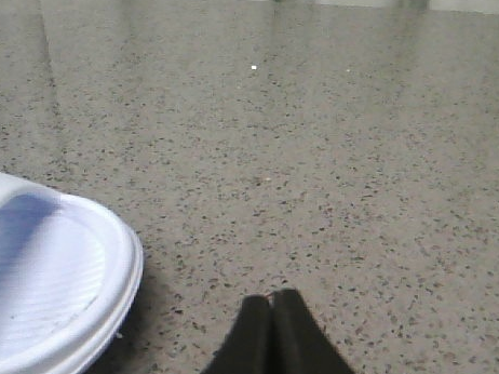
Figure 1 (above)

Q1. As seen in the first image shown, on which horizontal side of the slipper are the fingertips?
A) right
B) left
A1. A

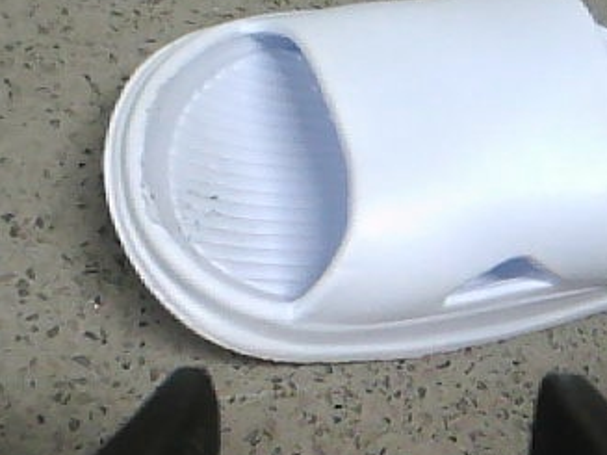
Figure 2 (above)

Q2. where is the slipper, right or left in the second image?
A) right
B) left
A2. A

